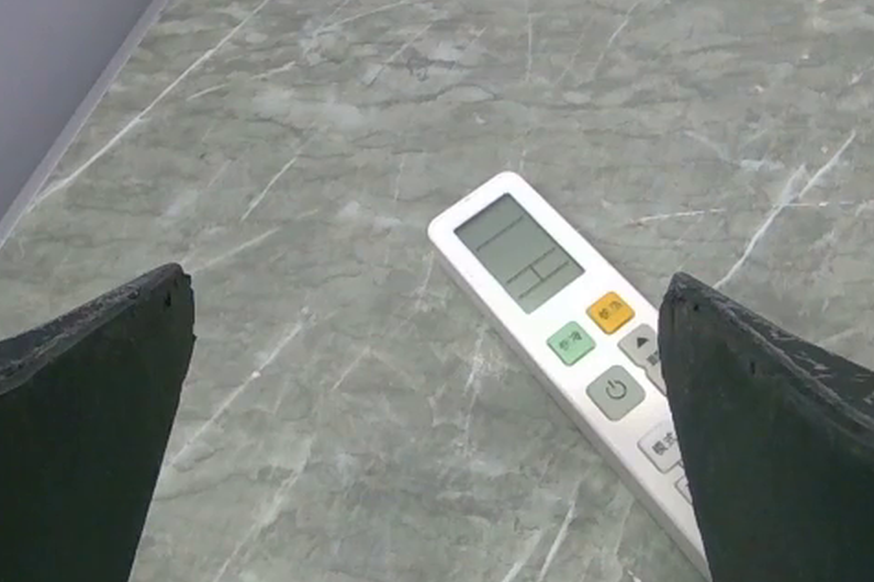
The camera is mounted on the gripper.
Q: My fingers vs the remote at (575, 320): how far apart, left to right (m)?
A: right: 0.038
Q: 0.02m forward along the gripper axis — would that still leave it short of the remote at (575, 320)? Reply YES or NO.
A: YES
